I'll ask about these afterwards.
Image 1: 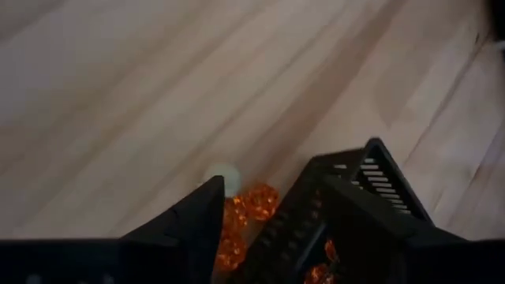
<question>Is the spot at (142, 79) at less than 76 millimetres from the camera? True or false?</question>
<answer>False</answer>
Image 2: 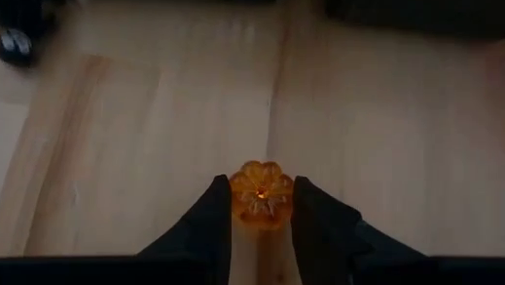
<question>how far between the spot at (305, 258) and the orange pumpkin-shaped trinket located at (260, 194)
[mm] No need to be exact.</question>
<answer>26 millimetres</answer>
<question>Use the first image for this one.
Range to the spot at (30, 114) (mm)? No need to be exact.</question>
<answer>111 millimetres</answer>
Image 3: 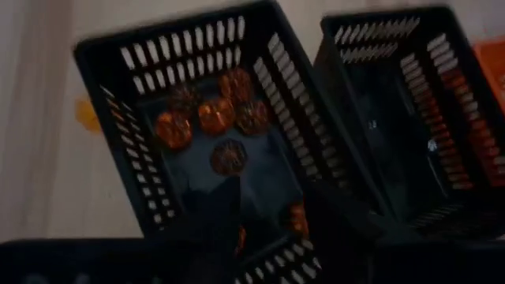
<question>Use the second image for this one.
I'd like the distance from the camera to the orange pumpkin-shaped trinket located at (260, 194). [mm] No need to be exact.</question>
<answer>106 millimetres</answer>
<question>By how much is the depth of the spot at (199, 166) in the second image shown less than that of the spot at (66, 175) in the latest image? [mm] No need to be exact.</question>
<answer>34 millimetres</answer>
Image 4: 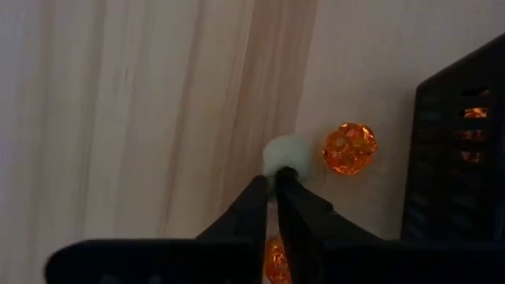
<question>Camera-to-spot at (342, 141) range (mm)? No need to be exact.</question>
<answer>106 millimetres</answer>
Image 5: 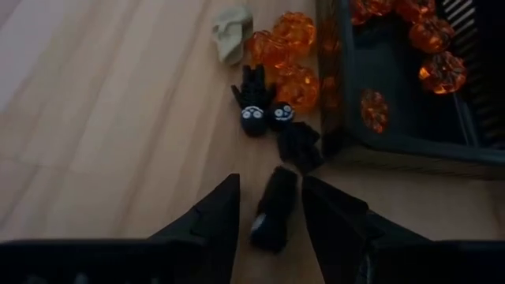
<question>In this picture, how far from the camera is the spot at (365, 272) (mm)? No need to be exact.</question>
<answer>62 millimetres</answer>
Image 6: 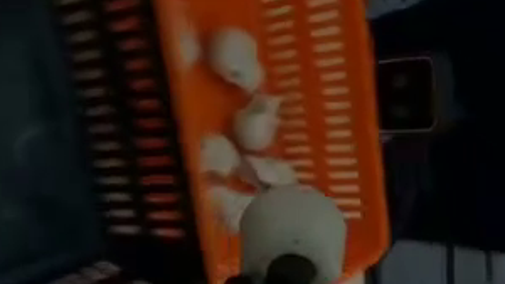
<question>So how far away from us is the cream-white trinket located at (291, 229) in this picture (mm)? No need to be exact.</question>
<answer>106 millimetres</answer>
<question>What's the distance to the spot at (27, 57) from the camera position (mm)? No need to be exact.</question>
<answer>200 millimetres</answer>
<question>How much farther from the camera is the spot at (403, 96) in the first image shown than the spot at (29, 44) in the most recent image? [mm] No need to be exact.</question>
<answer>48 millimetres</answer>
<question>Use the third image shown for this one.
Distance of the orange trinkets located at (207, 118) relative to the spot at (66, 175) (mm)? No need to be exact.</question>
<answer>92 millimetres</answer>
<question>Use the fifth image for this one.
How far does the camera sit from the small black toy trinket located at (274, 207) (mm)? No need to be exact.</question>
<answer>101 millimetres</answer>
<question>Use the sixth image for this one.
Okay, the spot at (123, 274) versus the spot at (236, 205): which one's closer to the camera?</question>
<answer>The spot at (123, 274)</answer>
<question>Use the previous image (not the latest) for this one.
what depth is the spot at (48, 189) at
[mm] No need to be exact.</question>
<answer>97 millimetres</answer>
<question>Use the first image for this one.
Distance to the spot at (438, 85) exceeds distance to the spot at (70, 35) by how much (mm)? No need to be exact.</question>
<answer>164 millimetres</answer>
